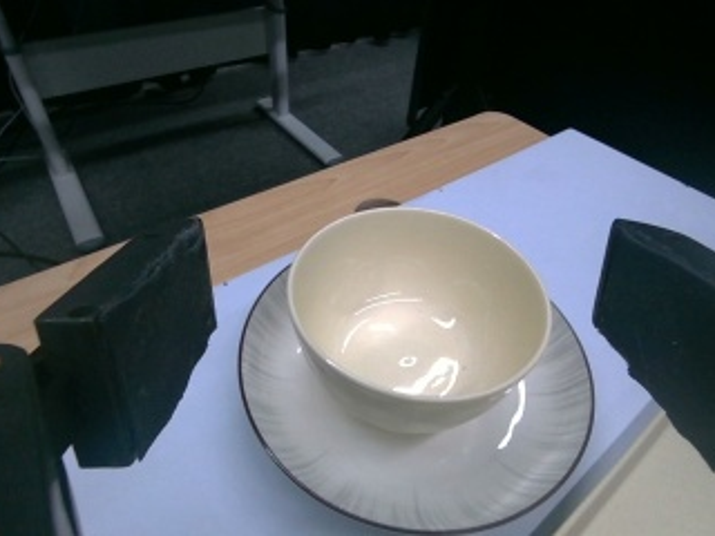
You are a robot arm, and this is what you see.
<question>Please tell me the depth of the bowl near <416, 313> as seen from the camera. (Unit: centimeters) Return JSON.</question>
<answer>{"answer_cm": 29}</answer>
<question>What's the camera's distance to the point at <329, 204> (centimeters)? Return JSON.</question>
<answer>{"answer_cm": 42}</answer>
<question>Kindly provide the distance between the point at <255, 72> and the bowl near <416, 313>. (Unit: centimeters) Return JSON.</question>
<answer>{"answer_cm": 208}</answer>
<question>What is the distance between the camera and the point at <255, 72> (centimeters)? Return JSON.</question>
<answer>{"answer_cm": 211}</answer>
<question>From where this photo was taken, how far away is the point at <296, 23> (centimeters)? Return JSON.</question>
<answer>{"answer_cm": 204}</answer>
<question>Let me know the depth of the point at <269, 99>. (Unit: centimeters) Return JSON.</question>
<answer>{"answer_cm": 185}</answer>
